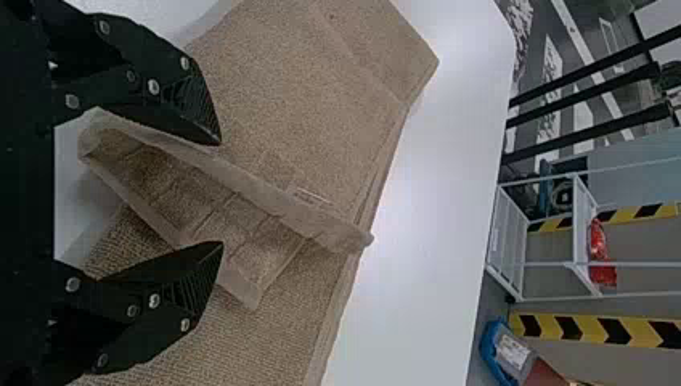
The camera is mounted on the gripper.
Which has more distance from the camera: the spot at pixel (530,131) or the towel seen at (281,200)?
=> the spot at pixel (530,131)
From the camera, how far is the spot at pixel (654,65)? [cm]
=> 177.3 centimetres
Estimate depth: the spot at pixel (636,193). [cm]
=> 189.7 centimetres
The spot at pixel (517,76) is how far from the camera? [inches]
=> 113.0 inches
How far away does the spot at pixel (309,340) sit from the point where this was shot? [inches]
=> 9.5 inches
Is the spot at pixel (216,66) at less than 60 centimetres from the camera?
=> yes
